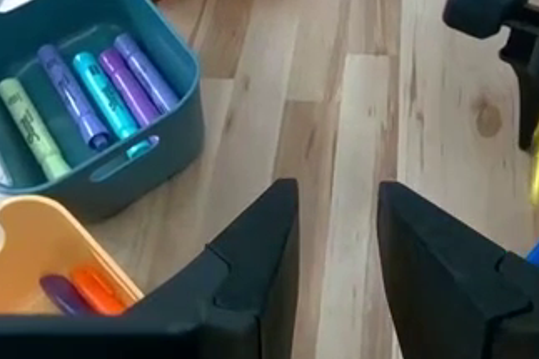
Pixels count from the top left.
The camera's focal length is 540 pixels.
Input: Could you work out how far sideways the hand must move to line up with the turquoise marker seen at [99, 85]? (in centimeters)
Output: 16.7 centimeters left
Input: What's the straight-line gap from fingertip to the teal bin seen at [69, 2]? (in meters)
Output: 0.418 meters
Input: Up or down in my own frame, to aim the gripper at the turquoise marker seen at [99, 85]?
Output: down
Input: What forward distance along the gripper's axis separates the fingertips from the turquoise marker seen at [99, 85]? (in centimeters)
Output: 30.9 centimeters
